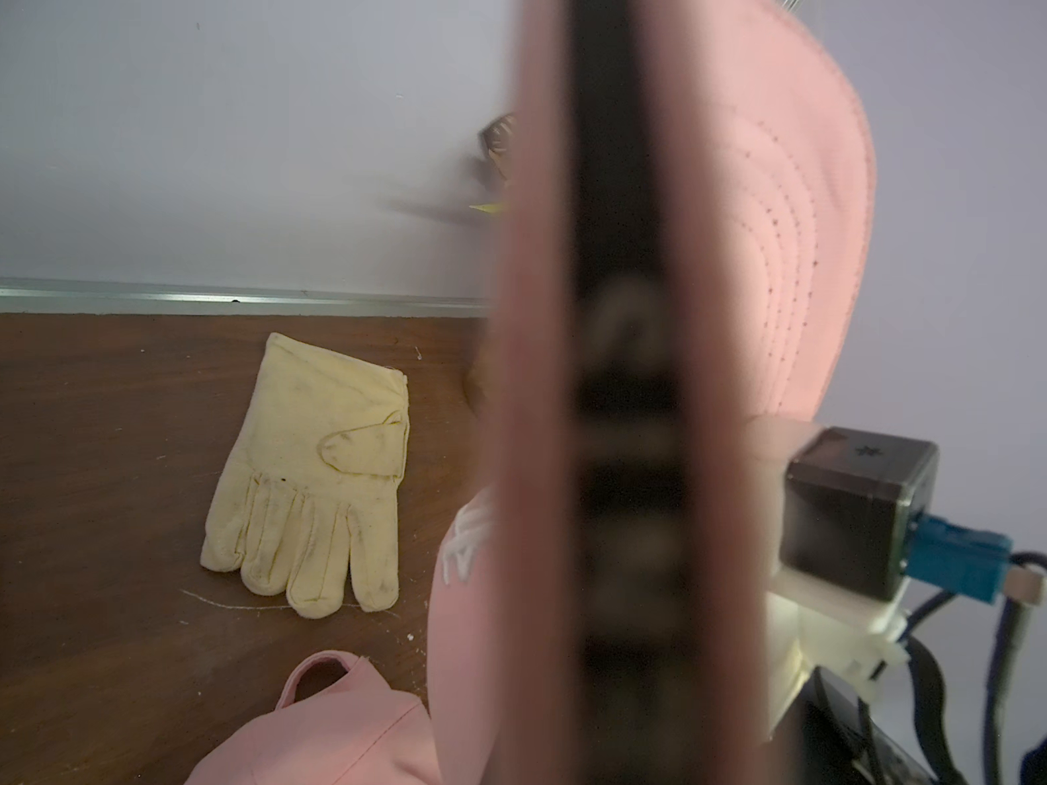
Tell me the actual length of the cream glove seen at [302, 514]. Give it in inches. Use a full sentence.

Physically, the cream glove seen at [302, 514] is about 8.9in in length.

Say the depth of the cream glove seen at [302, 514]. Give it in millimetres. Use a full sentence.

From the lens, the cream glove seen at [302, 514] is about 342mm away.

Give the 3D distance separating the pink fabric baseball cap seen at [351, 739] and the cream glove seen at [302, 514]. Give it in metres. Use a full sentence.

The segment joining the pink fabric baseball cap seen at [351, 739] and the cream glove seen at [302, 514] has a length of 0.173m.

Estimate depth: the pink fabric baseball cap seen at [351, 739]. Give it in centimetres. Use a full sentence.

In this image, the depth of the pink fabric baseball cap seen at [351, 739] is roughly 22.0cm.

